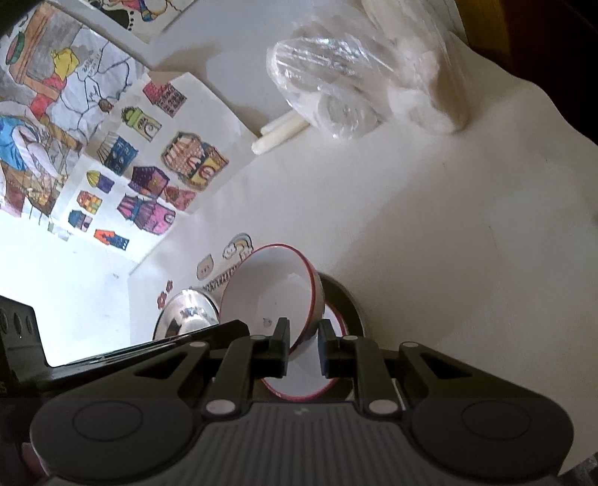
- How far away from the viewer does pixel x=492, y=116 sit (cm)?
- Approx. 21.1 centimetres.
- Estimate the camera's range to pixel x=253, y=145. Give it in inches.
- Approx. 15.5 inches.
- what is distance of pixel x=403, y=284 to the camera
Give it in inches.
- Approx. 8.8 inches.
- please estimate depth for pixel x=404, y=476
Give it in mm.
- Approx. 34 millimetres.
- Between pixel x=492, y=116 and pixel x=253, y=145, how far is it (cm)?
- Approx. 33.0 centimetres.
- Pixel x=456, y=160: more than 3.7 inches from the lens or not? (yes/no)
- Yes.
